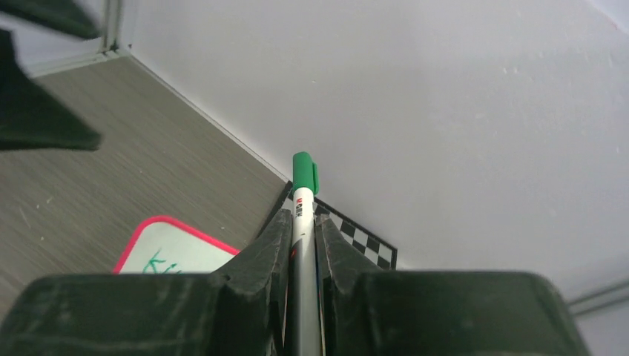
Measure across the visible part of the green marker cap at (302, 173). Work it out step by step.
Physical size ≈ 1.3 cm
Opposite edges: (293, 173), (317, 173)
Size in the image = 317 - 293 = 24 px
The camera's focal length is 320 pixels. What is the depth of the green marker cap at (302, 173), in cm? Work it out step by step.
Distance from the camera = focal length × physical size / size in the image = 320 × 1.3 / 24 = 17.3 cm
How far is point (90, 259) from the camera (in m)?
0.467
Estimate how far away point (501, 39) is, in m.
0.485
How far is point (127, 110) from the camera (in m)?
0.669
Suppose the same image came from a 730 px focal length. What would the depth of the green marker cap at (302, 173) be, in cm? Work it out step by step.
Distance from the camera = focal length × physical size / size in the image = 730 × 1.3 / 24 = 39.5 cm
